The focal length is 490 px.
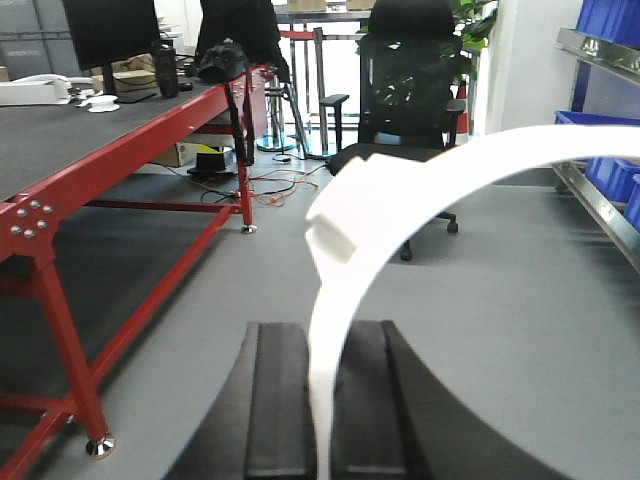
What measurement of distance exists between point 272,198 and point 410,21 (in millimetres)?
1190

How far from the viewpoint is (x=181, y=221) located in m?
2.628

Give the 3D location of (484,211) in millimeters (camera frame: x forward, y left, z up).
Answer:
(2570, -853, 62)

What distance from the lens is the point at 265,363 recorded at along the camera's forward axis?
0.309ft

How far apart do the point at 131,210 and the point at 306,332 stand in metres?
1.509

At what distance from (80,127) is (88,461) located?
0.981 metres

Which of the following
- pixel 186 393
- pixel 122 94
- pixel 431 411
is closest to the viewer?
pixel 431 411

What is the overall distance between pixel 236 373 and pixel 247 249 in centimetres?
227.2

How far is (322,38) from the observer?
3.116 metres

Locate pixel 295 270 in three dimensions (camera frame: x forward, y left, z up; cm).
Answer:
(215.9, 10.6, -20.6)

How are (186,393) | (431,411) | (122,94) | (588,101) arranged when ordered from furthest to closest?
(588,101) > (122,94) > (186,393) > (431,411)

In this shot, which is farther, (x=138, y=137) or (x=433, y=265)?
(x=433, y=265)

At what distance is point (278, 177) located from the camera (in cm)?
311.4

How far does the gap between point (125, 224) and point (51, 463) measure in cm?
145.8

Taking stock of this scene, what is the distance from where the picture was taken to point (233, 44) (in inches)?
86.90

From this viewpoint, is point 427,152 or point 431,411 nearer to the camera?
point 431,411

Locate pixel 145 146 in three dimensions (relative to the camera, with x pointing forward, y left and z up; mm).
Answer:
(1517, 533, 236)

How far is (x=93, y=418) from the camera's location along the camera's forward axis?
4.357ft

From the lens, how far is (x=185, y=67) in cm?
226.2

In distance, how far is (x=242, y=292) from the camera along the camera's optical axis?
2.029 m

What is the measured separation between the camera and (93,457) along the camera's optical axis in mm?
1374

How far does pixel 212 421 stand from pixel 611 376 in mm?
1785

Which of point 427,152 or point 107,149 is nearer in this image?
point 107,149
